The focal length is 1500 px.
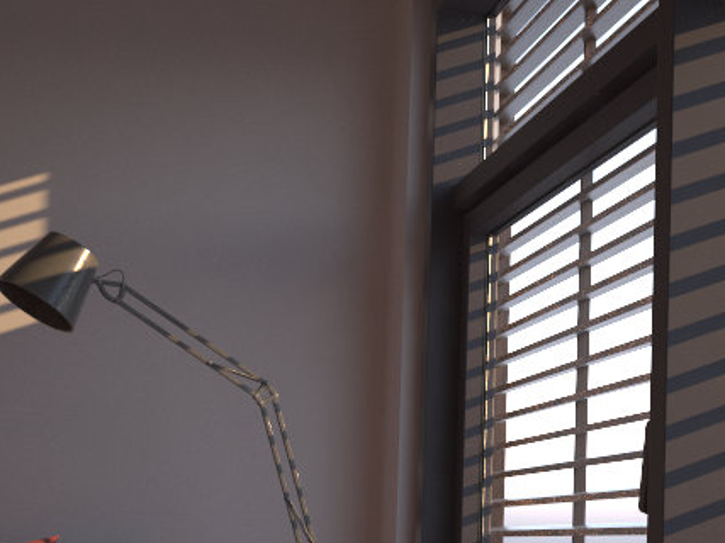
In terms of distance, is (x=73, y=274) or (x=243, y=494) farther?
(x=243, y=494)

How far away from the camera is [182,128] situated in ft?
12.9

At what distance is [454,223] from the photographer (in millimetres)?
3772

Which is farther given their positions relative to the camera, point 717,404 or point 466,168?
point 466,168

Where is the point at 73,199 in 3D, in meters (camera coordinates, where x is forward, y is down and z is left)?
(3.84, -0.18, 0.72)

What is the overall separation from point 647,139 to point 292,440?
147cm

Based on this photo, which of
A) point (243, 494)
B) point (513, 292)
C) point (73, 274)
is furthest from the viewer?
point (243, 494)

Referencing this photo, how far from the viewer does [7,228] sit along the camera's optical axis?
3794 millimetres

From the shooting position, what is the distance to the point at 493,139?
3727 millimetres

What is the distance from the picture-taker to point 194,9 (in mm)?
3992

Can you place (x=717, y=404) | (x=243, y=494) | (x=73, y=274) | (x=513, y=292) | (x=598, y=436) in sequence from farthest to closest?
(x=243, y=494) → (x=513, y=292) → (x=73, y=274) → (x=598, y=436) → (x=717, y=404)

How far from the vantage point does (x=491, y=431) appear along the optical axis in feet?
11.6

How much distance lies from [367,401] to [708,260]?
1.73 meters

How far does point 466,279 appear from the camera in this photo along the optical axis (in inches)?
145

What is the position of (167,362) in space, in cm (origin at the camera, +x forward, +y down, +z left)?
(382, 23, 49)

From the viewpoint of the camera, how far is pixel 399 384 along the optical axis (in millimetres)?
3746

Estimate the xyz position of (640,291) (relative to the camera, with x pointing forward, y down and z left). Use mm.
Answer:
(2700, 36, -497)

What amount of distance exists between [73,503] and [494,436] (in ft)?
3.49

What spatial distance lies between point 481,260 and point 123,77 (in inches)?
40.7

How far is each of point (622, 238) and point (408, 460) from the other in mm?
1099

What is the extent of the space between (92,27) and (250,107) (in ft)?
1.44

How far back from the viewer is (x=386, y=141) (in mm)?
4037

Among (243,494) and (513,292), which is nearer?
(513,292)
